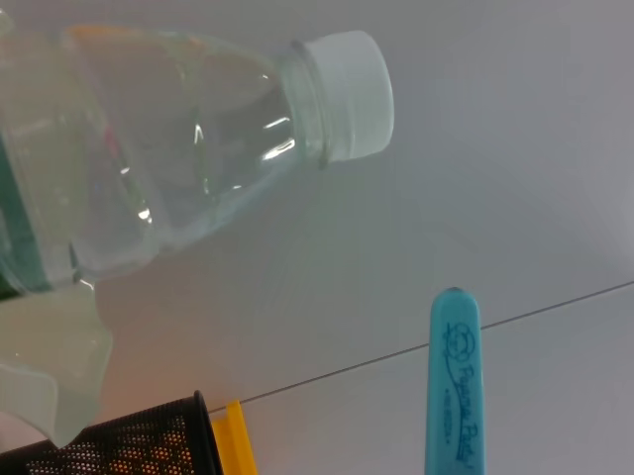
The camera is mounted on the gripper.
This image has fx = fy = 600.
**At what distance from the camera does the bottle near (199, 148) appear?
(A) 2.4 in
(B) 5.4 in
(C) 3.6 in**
B

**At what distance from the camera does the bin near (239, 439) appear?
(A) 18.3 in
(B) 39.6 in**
A

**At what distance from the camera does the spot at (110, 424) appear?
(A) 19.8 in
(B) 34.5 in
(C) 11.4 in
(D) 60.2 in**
C

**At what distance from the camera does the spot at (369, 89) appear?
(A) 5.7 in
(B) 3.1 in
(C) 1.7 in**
A

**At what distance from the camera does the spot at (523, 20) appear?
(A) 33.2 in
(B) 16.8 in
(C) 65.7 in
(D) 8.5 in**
B

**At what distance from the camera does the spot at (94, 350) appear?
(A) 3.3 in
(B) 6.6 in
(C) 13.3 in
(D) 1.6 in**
C

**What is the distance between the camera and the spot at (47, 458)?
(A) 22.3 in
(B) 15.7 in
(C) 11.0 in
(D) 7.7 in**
C

